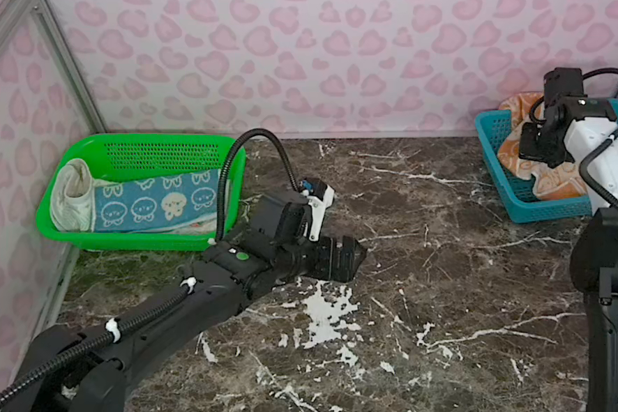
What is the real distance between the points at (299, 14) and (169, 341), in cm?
71.7
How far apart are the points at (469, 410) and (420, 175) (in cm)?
49.6
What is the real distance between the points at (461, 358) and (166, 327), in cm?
56.9
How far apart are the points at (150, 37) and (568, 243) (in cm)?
93.9
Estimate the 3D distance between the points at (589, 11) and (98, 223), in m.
1.052
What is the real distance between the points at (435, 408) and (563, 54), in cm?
76.0
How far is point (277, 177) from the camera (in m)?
1.154
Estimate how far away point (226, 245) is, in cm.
64.9
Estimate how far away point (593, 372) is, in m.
0.689
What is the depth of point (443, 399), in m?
0.851
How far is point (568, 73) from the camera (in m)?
0.871
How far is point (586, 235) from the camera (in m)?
0.689
